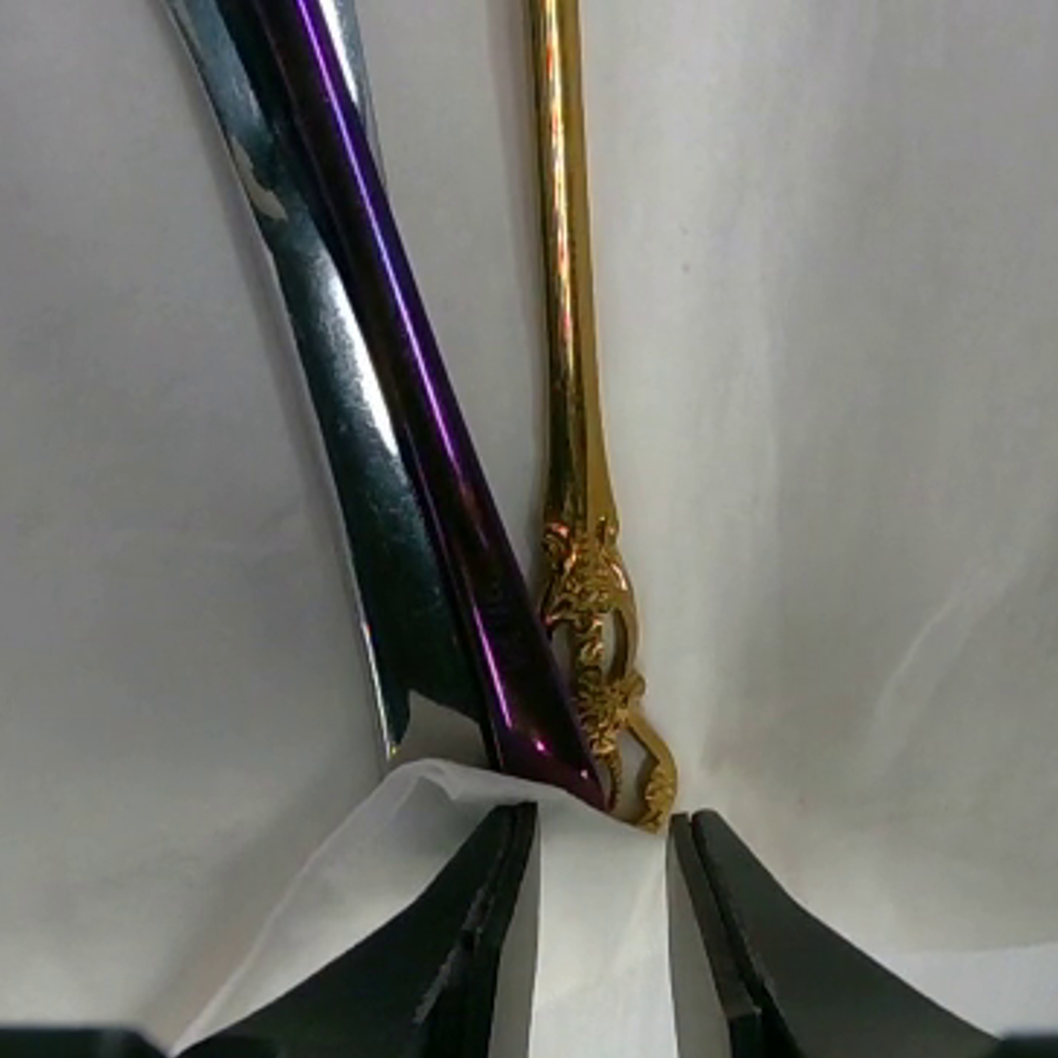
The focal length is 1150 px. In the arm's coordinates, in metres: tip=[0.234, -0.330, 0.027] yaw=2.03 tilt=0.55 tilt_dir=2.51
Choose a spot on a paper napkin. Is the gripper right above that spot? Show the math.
Paper napkin: pixel (1001, 521)
Going straight down, the gripper lands at: (570, 803)
Offset right in the image ≈ 0.073 m
Offset up in the image ≈ 0.024 m
Image right, in the arm's axes = (cos(yaw), sin(yaw)) = (cos(2.03), sin(2.03)) = (-0.443, 0.896)
Image up, in the arm's axes = (-sin(yaw), cos(yaw)) = (-0.896, -0.443)
Move = offset right × image right + offset up × image up = 0.073 × (-0.443, 0.896) + 0.024 × (-0.896, -0.443) = (-0.054, 0.055) m
Goal = tip + move = (0.234, -0.330) + (-0.054, 0.055) = (0.180, -0.275) m
Distance to move = √((-0.054)² + 0.055²) = 0.077 m
Lined up (within 0.02 m)? 0.077 ≥ 0.02, so no
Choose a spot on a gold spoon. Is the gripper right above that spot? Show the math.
Gold spoon: pixel (559, 347)
Going straight down, the gripper lands at: (570, 803)
Offset right in the image ≈ 0.001 m
Offset up in the image ≈ 0.062 m
Image right, in the arm's axes = (cos(yaw), sin(yaw)) = (cos(2.03), sin(2.03)) = (-0.443, 0.896)
Image up, in the arm's axes = (-sin(yaw), cos(yaw)) = (-0.896, -0.443)
Move = offset right × image right + offset up × image up = 0.001 × (-0.443, 0.896) + 0.062 × (-0.896, -0.443) = (-0.056, -0.027) m
Goal = tip + move = (0.234, -0.330) + (-0.056, -0.027) = (0.178, -0.357) m
Distance to move = √((-0.056)² + (-0.027)²) = 0.062 m
Lined up (within 0.02 m)? 0.062 ≥ 0.02, so no
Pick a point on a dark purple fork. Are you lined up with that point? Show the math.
Dark purple fork: pixel (393, 347)
Going straight down, the gripper lands at: (570, 803)
Offset right in the image ≈ -0.018 m
Offset up in the image ≈ 0.066 m
Image right, in the arm's axes = (cos(yaw), sin(yaw)) = (cos(2.03), sin(2.03)) = (-0.443, 0.896)
Image up, in the arm's axes = (-sin(yaw), cos(yaw)) = (-0.896, -0.443)
Move = offset right × image right + offset up × image up = -0.018 × (-0.443, 0.896) + 0.066 × (-0.896, -0.443) = (-0.051, -0.045) m
Goal = tip + move = (0.234, -0.330) + (-0.051, -0.045) = (0.183, -0.375) m
Distance to move = √((-0.051)² + (-0.045)²) = 0.068 m
Lined up (within 0.02 m)? 0.068 ≥ 0.02, so no
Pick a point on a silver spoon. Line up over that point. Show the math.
Silver spoon: pixel (318, 379)
Going straight down, the gripper lands at: (570, 803)
Offset right in the image ≈ -0.024 m
Offset up in the image ≈ 0.063 m
Image right, in the arm's axes = (cos(yaw), sin(yaw)) = (cos(2.03), sin(2.03)) = (-0.443, 0.896)
Image up, in the arm's axes = (-sin(yaw), cos(yaw)) = (-0.896, -0.443)
Move = offset right × image right + offset up × image up = -0.024 × (-0.443, 0.896) + 0.063 × (-0.896, -0.443) = (-0.046, -0.049) m
Goal = tip + move = (0.234, -0.330) + (-0.046, -0.049) = (0.188, -0.379) m
Distance to move = √((-0.046)² + (-0.049)²) = 0.067 m
Already lined up (within 0.02 m)? 0.067 ≥ 0.02, so no
